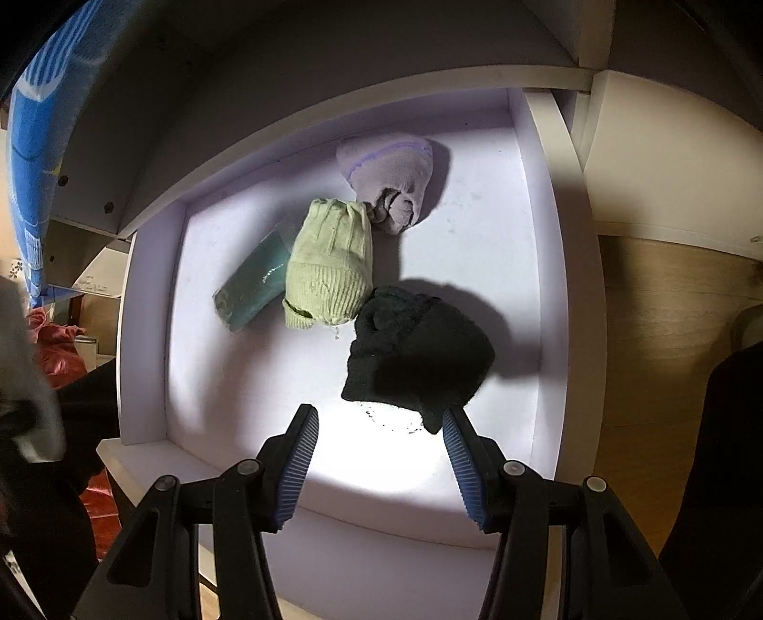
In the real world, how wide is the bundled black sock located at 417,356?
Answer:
Around 2.9 inches
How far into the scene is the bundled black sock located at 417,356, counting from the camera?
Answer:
Around 5.9 inches
